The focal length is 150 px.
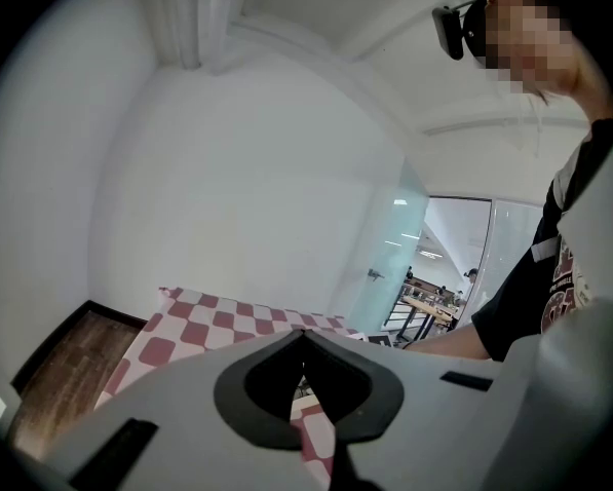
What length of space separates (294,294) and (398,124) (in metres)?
2.571

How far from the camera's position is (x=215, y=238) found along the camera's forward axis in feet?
3.163

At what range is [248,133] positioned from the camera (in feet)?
3.004

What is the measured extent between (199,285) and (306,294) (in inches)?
34.55

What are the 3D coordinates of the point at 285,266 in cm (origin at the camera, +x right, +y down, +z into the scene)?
(-16.4, 16.8, 122.1)

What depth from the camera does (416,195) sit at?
174.8 cm

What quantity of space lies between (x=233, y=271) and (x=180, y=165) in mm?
816

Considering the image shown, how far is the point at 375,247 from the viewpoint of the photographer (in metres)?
1.587

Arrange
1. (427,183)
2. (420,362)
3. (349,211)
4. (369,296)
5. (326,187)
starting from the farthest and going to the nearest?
(427,183), (369,296), (349,211), (326,187), (420,362)

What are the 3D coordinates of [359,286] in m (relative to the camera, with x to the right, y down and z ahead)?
(0.575, 0.433, 1.590)

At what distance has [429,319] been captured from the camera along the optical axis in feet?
7.354

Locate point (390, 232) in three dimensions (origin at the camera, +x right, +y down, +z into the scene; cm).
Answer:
(94.5, -15.1, 163.2)

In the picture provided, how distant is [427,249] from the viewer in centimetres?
314.1

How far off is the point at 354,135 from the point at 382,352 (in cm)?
166.8

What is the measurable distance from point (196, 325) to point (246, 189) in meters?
0.889

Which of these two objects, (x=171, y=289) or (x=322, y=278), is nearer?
(x=171, y=289)

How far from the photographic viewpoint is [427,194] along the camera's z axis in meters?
1.873

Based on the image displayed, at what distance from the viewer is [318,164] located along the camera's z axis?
1.172 meters

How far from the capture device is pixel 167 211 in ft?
2.621

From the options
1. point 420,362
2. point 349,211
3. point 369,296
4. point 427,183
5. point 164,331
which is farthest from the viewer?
point 427,183

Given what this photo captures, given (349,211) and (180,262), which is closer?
(180,262)

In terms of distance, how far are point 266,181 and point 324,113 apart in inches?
31.83

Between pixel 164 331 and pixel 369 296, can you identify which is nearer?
pixel 164 331
